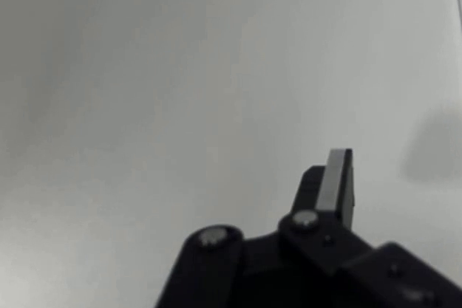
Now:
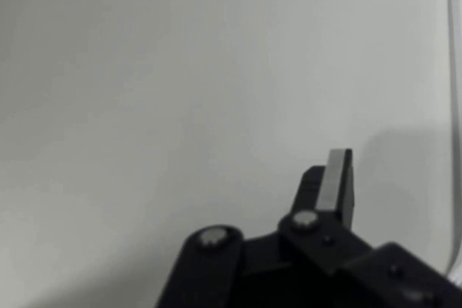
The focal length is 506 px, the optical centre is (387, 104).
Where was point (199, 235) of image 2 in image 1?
on the gripper
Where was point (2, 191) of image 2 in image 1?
[79, 239]
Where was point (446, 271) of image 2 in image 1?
out of view
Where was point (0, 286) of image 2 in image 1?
out of view
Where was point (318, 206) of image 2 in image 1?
on the gripper
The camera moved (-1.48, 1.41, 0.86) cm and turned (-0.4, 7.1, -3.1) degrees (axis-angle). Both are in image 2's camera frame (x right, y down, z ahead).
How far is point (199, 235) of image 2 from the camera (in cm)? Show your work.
Same point in image 1: it moves with the camera, so can't triangulate
Estimated depth ≈ 11.0 cm
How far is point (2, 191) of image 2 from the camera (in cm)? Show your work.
Same point in image 1: (79, 239)
Lens distortion: small
With the camera's turn undone = (79, 239) rotated by (0.4, -7.1, 3.1) degrees = (-21, 227)
Shift in y = 227 - 191 = 36 px
Pixels from centre = 227 - 104 = 123 px
Depth = (focal length × move down - pixels from centre × move ahead) / shift = (506 × 1.41 - 123 × 0.86) / 36 = (713.46 - 105.78) / 36 = 607.68 / 36 = 16.9 cm
